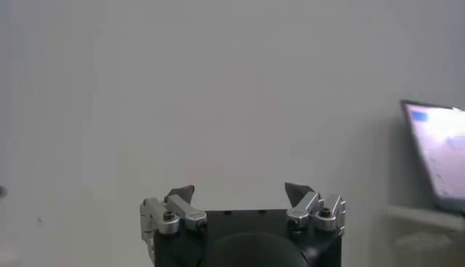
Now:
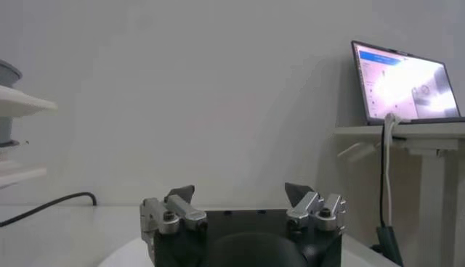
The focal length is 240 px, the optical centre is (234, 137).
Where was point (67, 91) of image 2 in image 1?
[89, 164]
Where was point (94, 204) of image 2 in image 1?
out of view
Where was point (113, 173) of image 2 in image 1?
[127, 255]
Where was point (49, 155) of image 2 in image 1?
[62, 233]
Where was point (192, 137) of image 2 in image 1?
hidden
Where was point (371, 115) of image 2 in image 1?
[439, 193]
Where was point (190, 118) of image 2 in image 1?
[216, 192]
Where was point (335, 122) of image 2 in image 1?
[387, 194]
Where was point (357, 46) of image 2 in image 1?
[408, 106]
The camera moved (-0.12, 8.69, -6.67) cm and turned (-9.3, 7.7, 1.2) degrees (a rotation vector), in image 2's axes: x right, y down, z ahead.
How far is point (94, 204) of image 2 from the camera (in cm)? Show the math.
In image 1: out of view, so can't triangulate
Estimated depth ≈ 54.5 cm
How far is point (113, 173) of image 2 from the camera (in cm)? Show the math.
In image 1: (127, 255)
Lens distortion: small
Without the rotation = (127, 255) rotated by (9.3, -7.7, -1.2) degrees = (97, 219)
Shift in y = 219 − 173 = 46 px
Pixels from centre = 219 − 137 = 82 px
Depth = (focal length × move down − pixels from centre × move ahead) / shift = (240 × 8.69 − 82 × (-6.67)) / 46 = (2085.6 − (-546.94)) / 46 = 2632.54 / 46 = 57.2 cm
